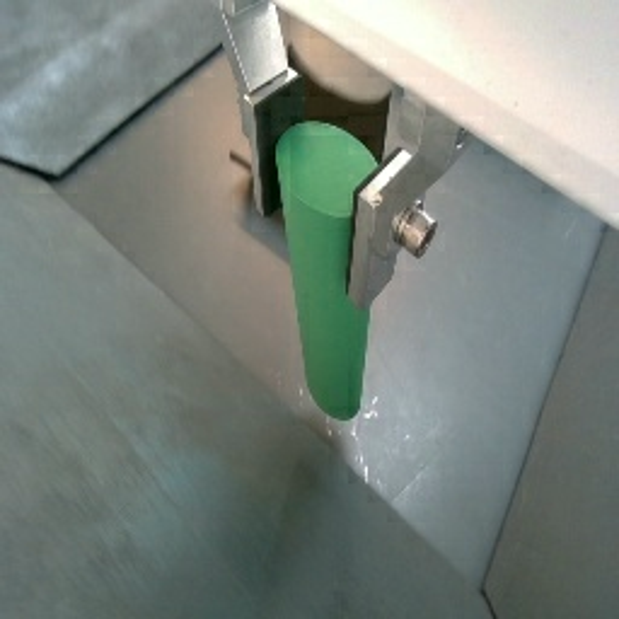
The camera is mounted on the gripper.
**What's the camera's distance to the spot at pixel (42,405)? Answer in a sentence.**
The spot at pixel (42,405) sits 19 cm from the camera.

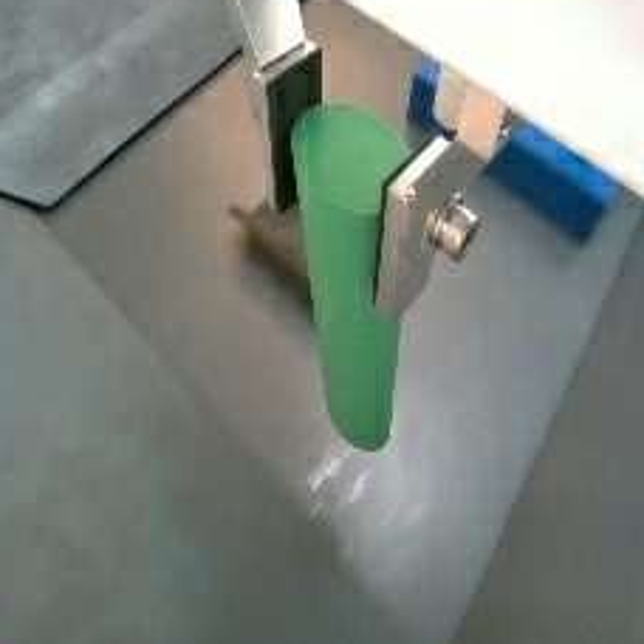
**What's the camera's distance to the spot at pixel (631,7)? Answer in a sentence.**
The spot at pixel (631,7) sits 6 cm from the camera.

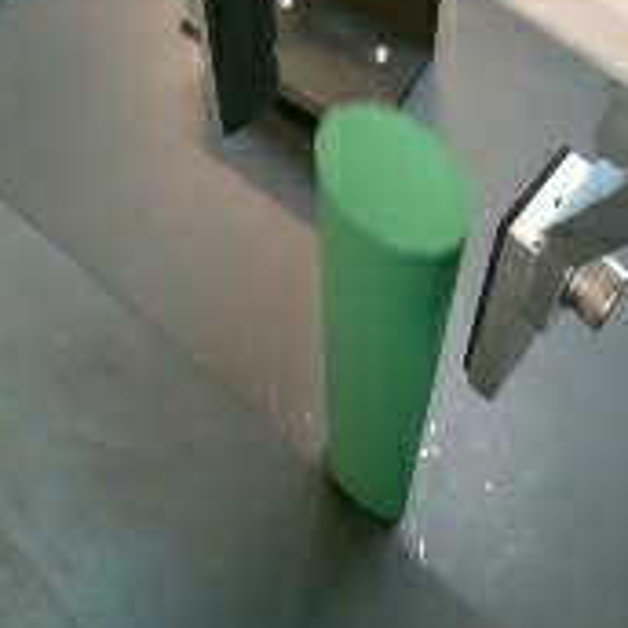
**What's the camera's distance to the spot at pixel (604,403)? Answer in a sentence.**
The spot at pixel (604,403) sits 27 cm from the camera.

